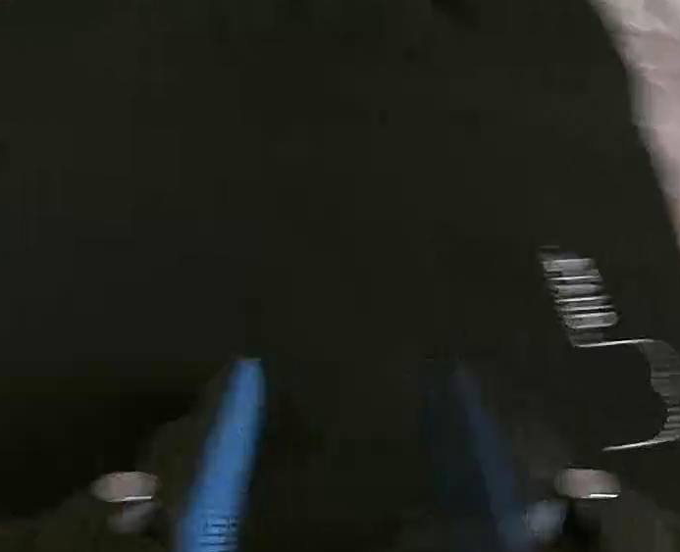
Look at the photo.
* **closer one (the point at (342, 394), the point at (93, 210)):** The point at (342, 394).
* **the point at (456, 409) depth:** 103 millimetres.
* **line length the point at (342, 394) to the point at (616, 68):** 190 millimetres.
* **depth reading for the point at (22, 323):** 203 millimetres.
